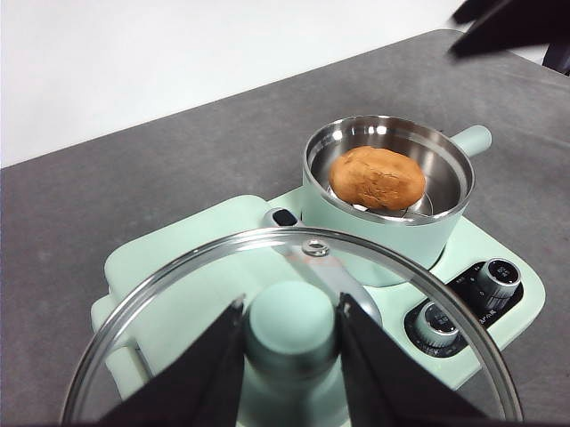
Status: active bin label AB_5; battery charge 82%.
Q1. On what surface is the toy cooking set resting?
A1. It is resting on a dark grey surface.

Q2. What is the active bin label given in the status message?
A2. The label is AB_5.

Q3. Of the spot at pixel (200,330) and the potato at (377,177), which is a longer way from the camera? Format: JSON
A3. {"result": "potato at (377,177)"}

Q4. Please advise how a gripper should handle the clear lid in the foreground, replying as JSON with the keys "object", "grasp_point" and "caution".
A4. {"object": "clear lid with a metallic rim", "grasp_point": "the round knob at its centre", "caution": "Hold the knob firmly, keep the lid level and avoid knocking its rim against nearby objects."}

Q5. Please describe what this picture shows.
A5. A clear lid with a pale green knob is held in the foreground above a pale green toy cooking set, which includes a pot containing a brownish-orange, lumpy item.

